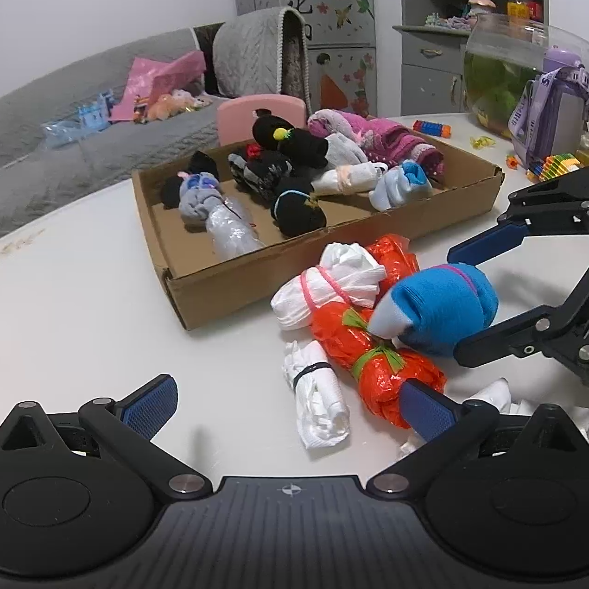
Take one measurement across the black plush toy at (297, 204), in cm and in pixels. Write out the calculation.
True size ~ 3.5 cm
Opposite edges: (272, 216), (313, 197)
Size in the image = sqrt((313 - 272)**2 + (216 - 197)**2) = 45 px
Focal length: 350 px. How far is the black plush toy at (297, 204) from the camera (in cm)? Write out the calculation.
Distance = focal length * true size / size in the image = 350 * 3.5 / 45 = 27.2 cm
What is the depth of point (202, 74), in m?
1.28
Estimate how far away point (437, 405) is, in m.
0.11
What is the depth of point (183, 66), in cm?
107.2
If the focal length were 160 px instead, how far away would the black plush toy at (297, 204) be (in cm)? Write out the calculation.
Distance = focal length * true size / size in the image = 160 * 3.5 / 45 = 12.4 cm
